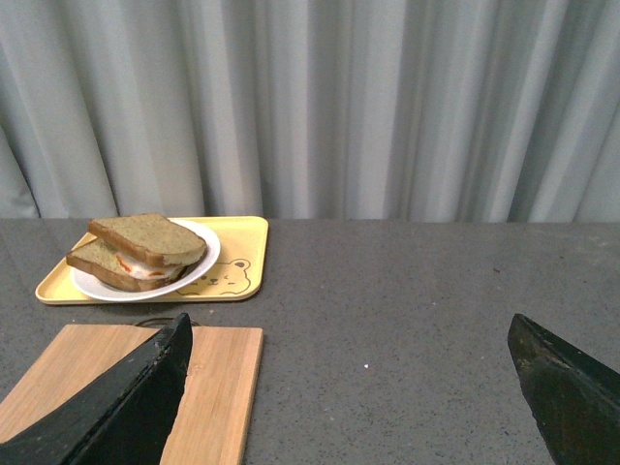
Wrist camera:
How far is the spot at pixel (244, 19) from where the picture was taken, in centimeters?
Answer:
59.1
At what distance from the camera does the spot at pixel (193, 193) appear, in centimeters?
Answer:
72.1
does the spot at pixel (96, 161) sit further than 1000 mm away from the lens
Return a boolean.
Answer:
false
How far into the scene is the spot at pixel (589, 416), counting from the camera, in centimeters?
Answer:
7.4
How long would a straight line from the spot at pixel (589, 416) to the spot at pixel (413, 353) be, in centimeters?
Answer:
38.6
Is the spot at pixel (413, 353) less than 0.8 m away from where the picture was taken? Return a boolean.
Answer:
true
